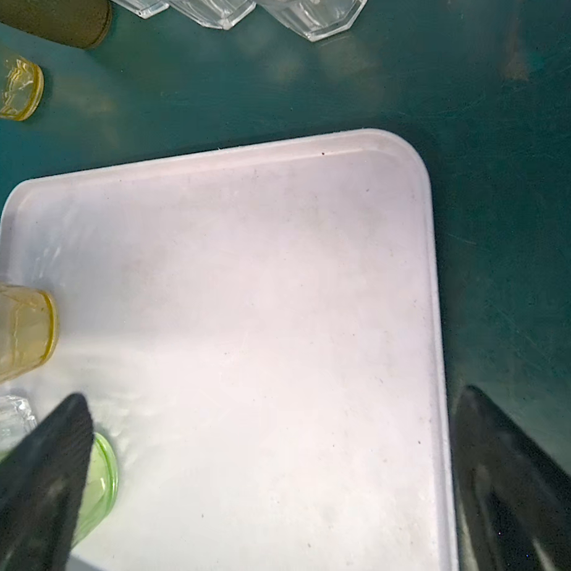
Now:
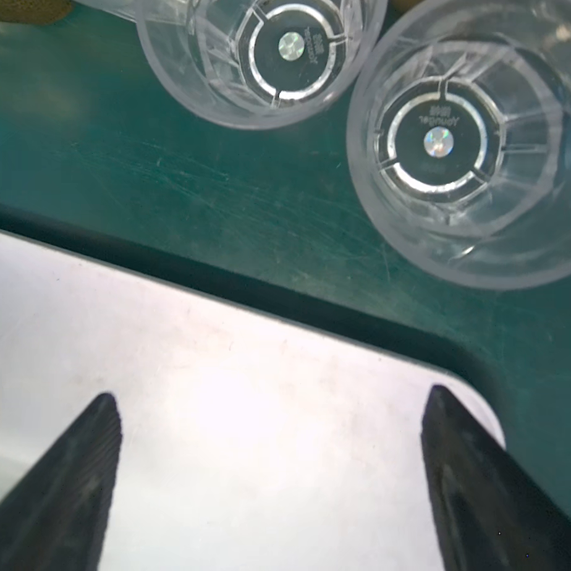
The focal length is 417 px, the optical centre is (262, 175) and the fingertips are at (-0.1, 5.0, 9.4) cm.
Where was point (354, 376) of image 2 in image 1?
[308, 176]
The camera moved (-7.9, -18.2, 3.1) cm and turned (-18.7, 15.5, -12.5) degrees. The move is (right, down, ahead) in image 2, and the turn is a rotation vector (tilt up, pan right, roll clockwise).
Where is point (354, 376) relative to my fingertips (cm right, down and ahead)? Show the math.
Same point in image 1: (308, 176)
Lens distortion: small
With the camera's turn undone = (308, 176) rotated by (18.7, -15.5, 12.5) degrees = (208, 33)
Shift in y = 33 - 376 = -343 px
Pixels from centre = 33 - 175 = -142 px
Depth = (focal length × move down - pixels from centre × move ahead) / shift = (417 × (-18.2) - (-142) × 3.1) / (-343) = (-7589.4 - (-440.2)) / (-343) = -7149.2 / (-343) = 20.8 cm
Right of the camera ≈ 4.6 cm
Down from the camera ≈ 9.4 cm
From the fingertips = (right, down, depth) - fingertips = (4.6, 9.4, 20.8) - (-0.1, 5.0, 9.4) = (4.7, 4.4, 11.4) cm
Between the fingers? no
